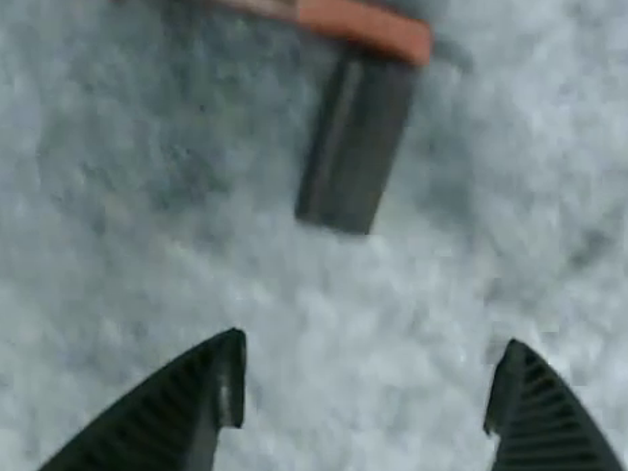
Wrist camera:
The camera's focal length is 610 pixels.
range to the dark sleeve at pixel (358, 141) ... 128 mm.
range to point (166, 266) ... 146 mm.
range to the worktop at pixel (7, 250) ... 144 mm.
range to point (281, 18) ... 126 mm.
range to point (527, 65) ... 136 mm.
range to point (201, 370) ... 113 mm.
